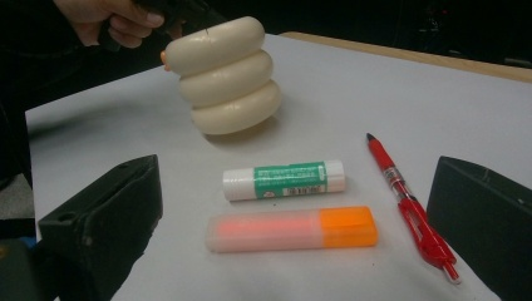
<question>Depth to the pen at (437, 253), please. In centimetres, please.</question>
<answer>The pen at (437, 253) sits about 16.2 centimetres away.</answer>
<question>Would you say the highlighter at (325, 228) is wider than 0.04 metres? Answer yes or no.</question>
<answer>no</answer>
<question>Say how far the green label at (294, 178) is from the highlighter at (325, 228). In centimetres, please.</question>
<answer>Just about 4.8 centimetres.</answer>
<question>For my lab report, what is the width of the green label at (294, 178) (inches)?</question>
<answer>Looks like 0.9 inches.</answer>
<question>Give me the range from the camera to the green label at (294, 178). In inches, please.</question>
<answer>8.3 inches, roughly.</answer>
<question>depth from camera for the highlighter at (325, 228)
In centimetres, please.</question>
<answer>Looks like 17.8 centimetres.</answer>
